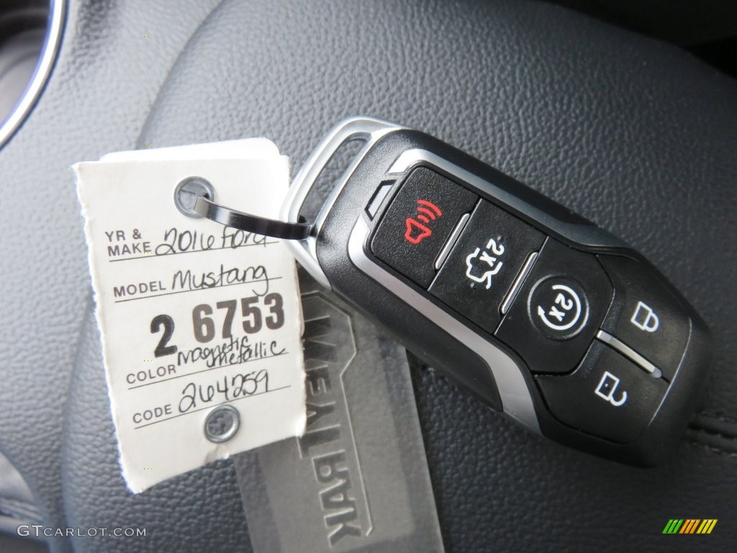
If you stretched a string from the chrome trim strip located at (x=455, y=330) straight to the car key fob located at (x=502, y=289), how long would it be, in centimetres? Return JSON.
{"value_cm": 1.1}
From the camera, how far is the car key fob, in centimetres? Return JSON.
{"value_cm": 13.6}
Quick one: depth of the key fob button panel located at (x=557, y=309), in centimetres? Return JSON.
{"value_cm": 13.6}
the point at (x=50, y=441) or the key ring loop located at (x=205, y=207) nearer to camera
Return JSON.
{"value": "key ring loop located at (x=205, y=207)"}
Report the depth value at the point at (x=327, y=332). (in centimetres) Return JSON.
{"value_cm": 15.0}
